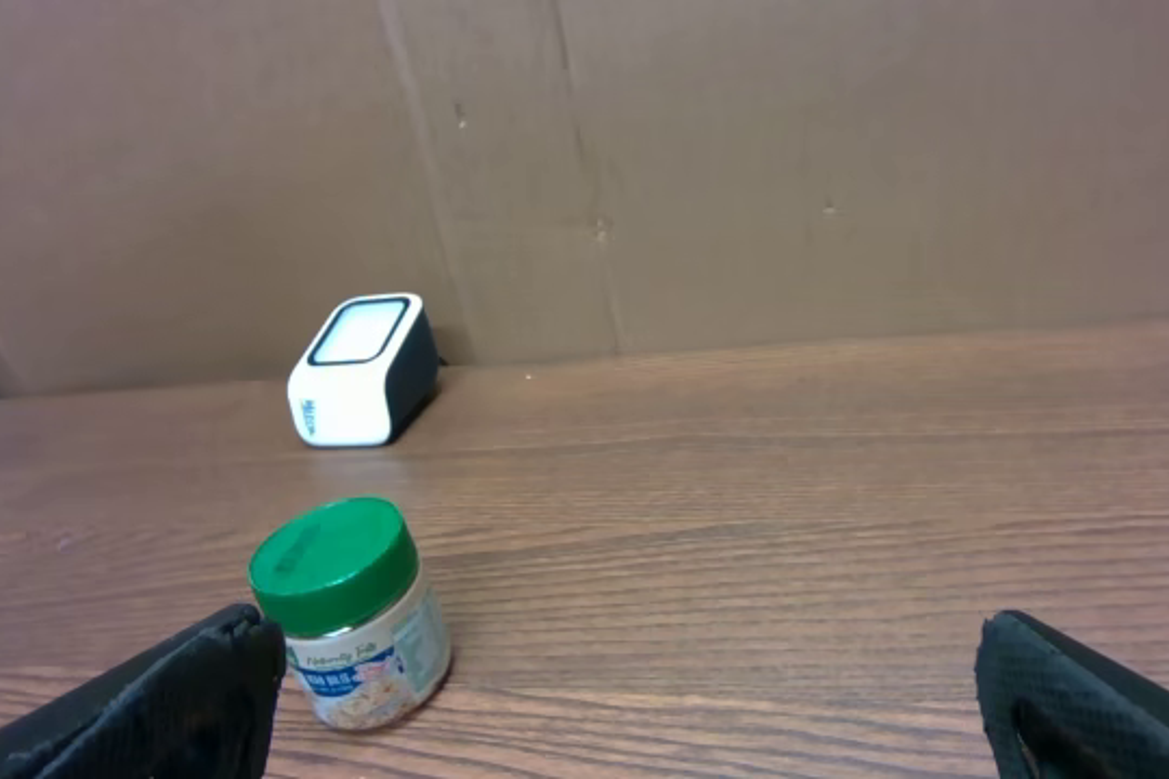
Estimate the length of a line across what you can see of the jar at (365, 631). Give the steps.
Real span ~ 10.0 cm
Edges: (306, 513), (406, 713)
Span in pixels = sqrt((406 - 306)**2 + (713 - 513)**2) = 224 px
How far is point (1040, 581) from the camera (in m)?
0.33
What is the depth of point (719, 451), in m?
0.48
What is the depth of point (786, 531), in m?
0.39
